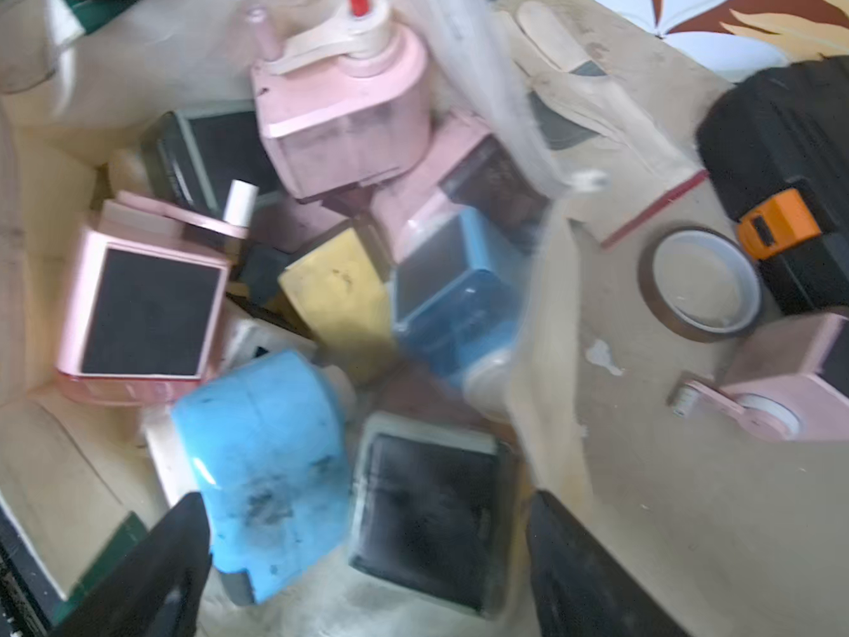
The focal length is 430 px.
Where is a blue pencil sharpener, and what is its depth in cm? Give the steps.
Location: (459, 282)
Opposite edges: (408, 353), (514, 247)
Apparent span = √((514 − 408)² + (353 − 247)²) = 150 px
True span ≈ 6.7 cm
Depth = focal length × true span ÷ apparent span = 430 × 6.7 ÷ 150 = 19.2 cm
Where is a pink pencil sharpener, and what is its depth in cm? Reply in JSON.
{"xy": [819, 377], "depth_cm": 25.8}
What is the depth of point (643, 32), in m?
0.464
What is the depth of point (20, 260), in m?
0.153
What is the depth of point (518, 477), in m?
0.160
